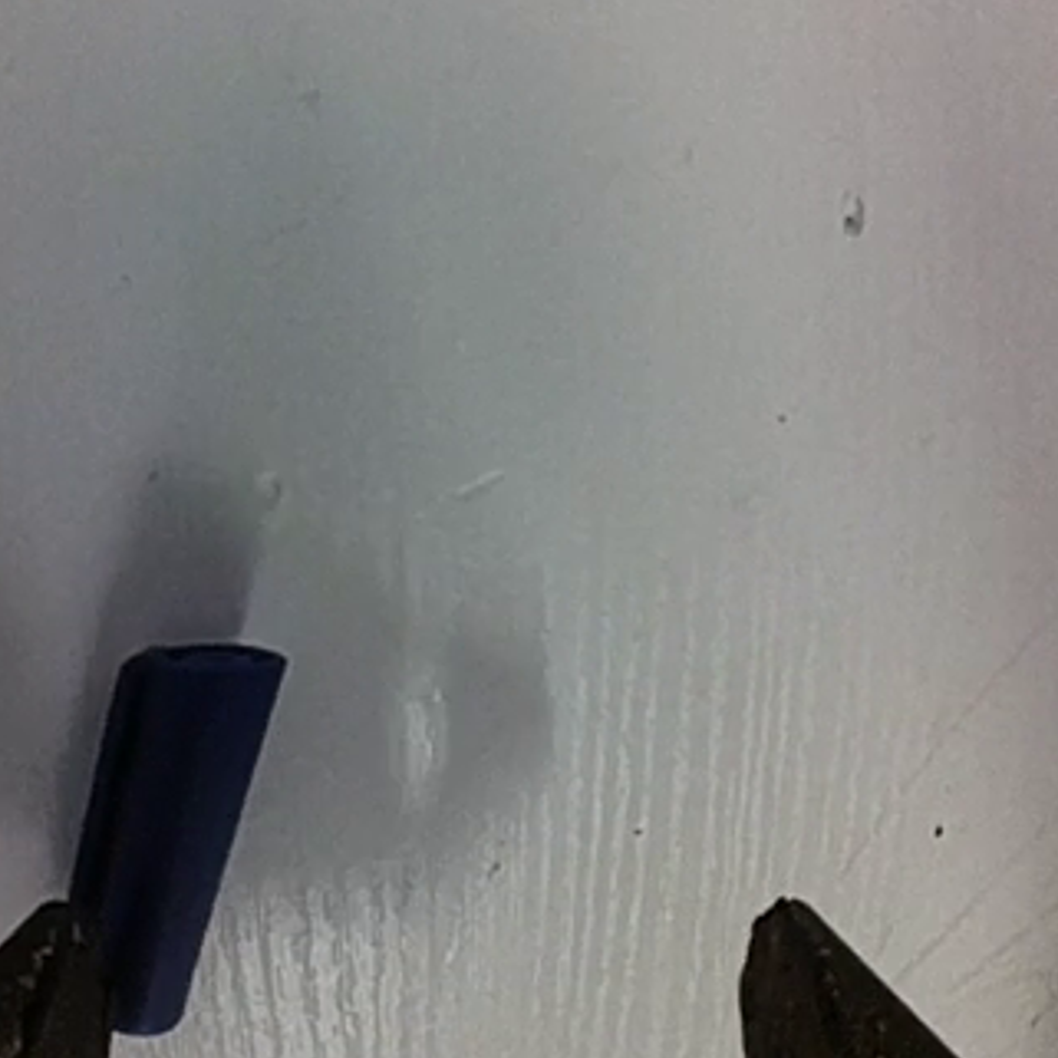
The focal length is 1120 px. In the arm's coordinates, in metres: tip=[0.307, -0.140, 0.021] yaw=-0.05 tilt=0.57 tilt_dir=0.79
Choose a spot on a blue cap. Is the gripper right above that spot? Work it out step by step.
Blue cap: at (179, 822)
Going straight down, the gripper lands at: (357, 855)
Error right in the image ≈ -0.020 m
Error up in the image ≈ 0.010 m
Image right, in the arm's axes = (cos(yaw), sin(yaw)) = (cos(-0.05), sin(-0.05)) = (0.999, -0.050)
Image up, in the arm's axes = (-sin(yaw), cos(yaw)) = (0.050, 0.999)
Move = error right × image right + error up × image up = -0.020 × (0.999, -0.050) + 0.010 × (0.050, 0.999) = (-0.019, 0.011) m
Target = tip + move = (0.307, -0.140) + (-0.019, 0.011) = (0.288, -0.129) m
Length of the move = √((-0.019)² + 0.011²) = 0.022 m
Lined up (within 0.02 m)? 0.022 ≥ 0.02, so no
